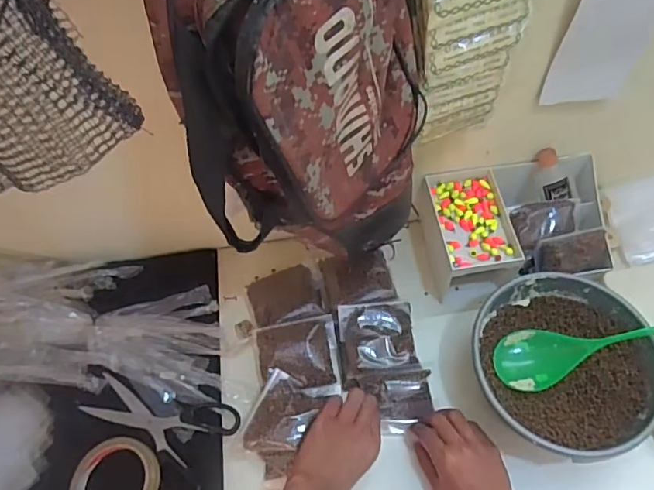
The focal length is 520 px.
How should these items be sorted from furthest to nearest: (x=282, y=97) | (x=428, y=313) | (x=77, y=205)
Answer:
(x=77, y=205), (x=428, y=313), (x=282, y=97)

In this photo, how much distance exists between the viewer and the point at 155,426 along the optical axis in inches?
24.60

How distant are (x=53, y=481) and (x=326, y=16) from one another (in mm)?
578

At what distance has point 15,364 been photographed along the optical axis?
639 millimetres

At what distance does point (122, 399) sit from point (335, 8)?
528 millimetres

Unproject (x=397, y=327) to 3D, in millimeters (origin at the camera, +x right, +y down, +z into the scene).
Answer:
(88, 103, 649)

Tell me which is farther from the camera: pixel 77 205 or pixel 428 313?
pixel 77 205

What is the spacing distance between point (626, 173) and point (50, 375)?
80.1 centimetres

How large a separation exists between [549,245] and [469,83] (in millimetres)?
282

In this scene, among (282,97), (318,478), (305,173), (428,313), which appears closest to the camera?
(282,97)

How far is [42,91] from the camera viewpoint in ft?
0.668

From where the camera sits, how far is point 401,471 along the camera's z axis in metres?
0.579

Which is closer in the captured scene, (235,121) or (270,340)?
(235,121)

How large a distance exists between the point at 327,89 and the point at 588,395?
46.3 centimetres

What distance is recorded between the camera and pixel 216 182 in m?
0.366

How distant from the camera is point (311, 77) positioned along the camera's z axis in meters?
0.332

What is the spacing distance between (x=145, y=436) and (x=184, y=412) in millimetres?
49

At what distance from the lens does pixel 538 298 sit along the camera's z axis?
0.627 m

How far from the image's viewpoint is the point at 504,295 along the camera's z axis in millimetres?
601

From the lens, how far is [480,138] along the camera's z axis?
0.649 m

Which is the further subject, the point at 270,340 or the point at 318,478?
the point at 270,340

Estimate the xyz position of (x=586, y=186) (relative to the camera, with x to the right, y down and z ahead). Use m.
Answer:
(0.350, -0.079, 0.693)

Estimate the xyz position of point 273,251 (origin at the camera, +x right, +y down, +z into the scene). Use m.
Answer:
(-0.076, 0.010, 0.746)
